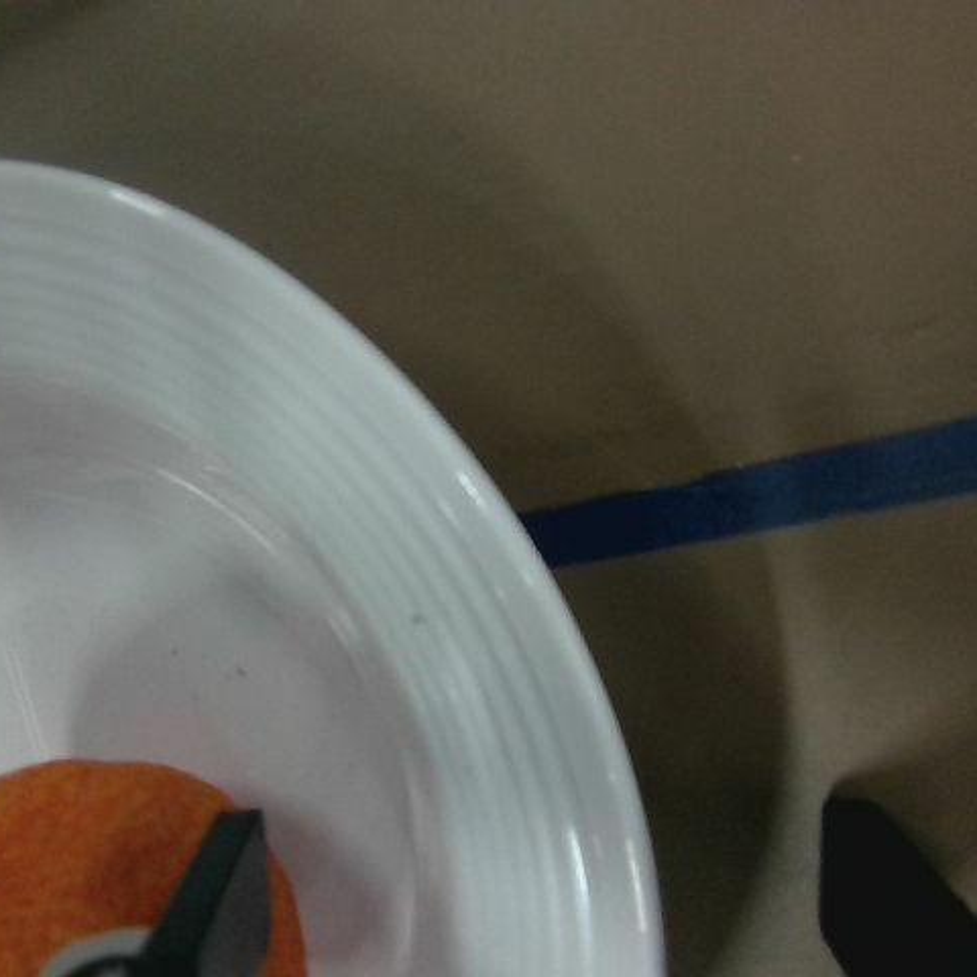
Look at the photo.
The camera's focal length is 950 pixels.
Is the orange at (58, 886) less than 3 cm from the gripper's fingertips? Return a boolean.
False
